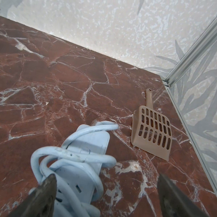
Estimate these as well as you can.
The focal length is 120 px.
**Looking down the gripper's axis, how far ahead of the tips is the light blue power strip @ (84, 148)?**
The light blue power strip @ (84, 148): 4.7 cm.

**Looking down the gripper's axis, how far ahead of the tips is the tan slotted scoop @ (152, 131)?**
The tan slotted scoop @ (152, 131): 14.3 cm.

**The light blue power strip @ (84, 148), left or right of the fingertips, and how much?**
Should be 2.6 cm left.

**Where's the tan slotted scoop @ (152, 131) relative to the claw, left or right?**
Going by the photo, right.

